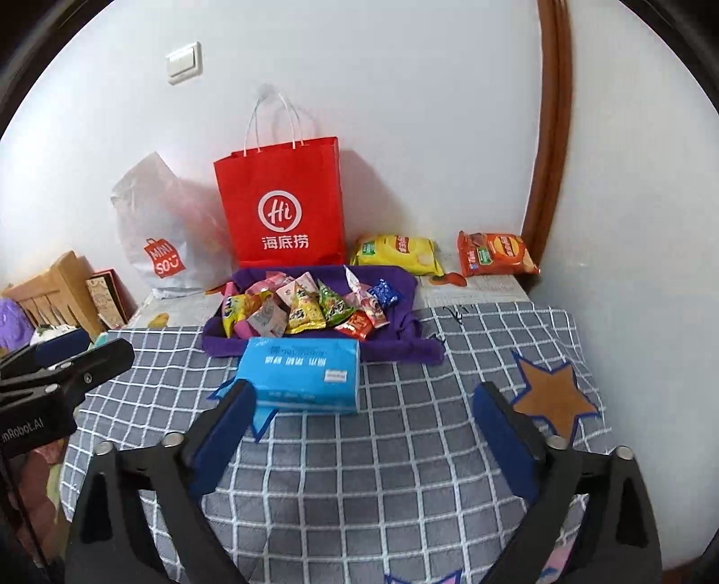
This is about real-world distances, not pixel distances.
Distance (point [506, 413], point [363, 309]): 362 millimeters
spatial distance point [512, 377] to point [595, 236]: 340 millimeters
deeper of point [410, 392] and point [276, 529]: Point [410, 392]
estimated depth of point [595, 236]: 392 millimeters
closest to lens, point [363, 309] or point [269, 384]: Point [269, 384]
